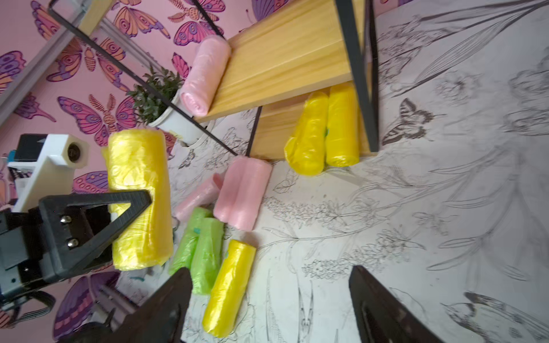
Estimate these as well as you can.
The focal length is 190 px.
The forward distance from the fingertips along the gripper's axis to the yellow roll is 147 millimetres.
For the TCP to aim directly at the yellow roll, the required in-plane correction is 70 millimetres to the left and 224 millimetres down.
